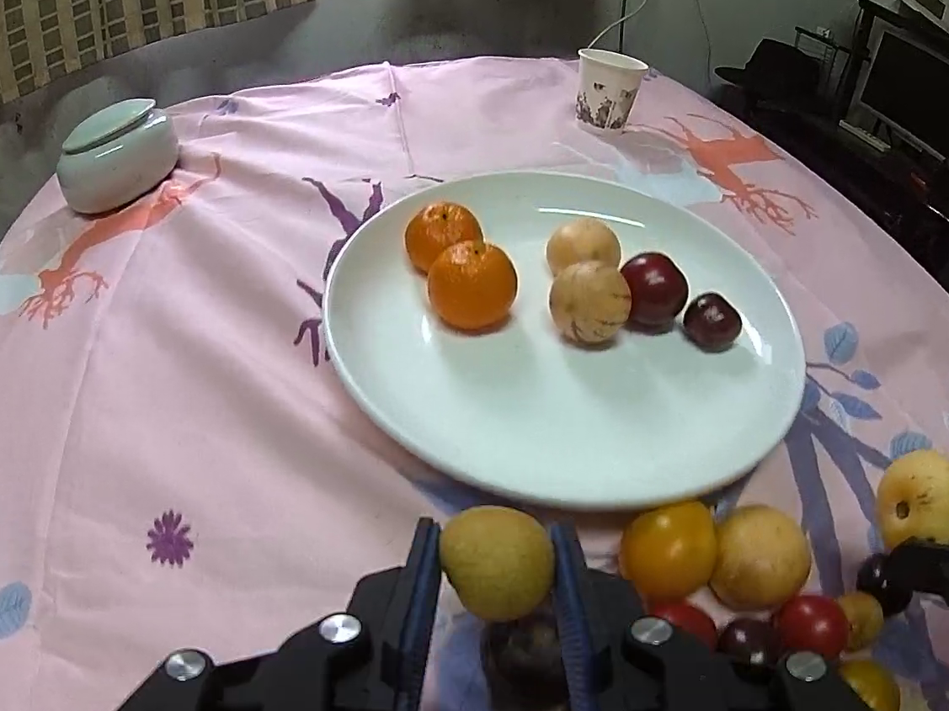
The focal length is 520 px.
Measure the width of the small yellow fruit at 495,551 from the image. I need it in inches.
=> It's about 0.9 inches across.
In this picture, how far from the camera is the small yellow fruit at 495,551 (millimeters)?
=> About 108 millimeters.
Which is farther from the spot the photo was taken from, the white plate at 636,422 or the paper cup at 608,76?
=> The paper cup is the more distant one.
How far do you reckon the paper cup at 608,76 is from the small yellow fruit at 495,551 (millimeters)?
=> That's roughly 482 millimeters.
